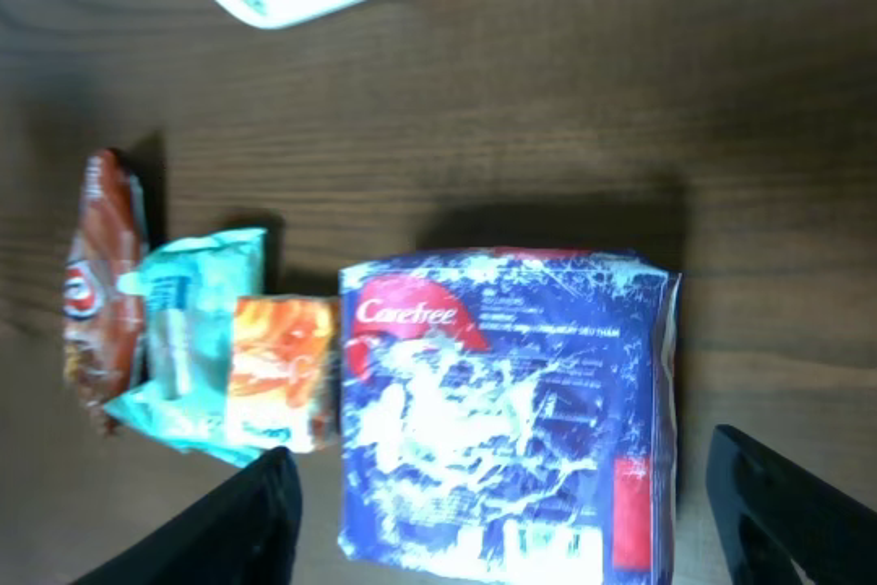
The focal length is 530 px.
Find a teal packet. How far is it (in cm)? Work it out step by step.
Location: (203, 270)
Opposite edges: (181, 449), (186, 240)
Apparent size = sqrt((186 - 181)^2 + (449 - 240)^2) = 209 px
Actual size ≈ 10.9 cm
Distance from the camera = focal length * actual size / apparent size = 530 * 10.9 / 209 = 27.6 cm
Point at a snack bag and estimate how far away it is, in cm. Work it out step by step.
Location: (286, 325)
Opposite edges: (231, 372), (328, 376)
Apparent size = sqrt((328 - 231)^2 + (376 - 372)^2) = 97 px
Actual size ≈ 4.8 cm
Distance from the camera = focal length * actual size / apparent size = 530 * 4.8 / 97 = 26.2 cm
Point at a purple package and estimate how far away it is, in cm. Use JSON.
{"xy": [510, 431], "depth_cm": 18.1}
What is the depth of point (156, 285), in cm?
26.3
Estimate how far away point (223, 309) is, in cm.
26.6
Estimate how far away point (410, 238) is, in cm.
26.3
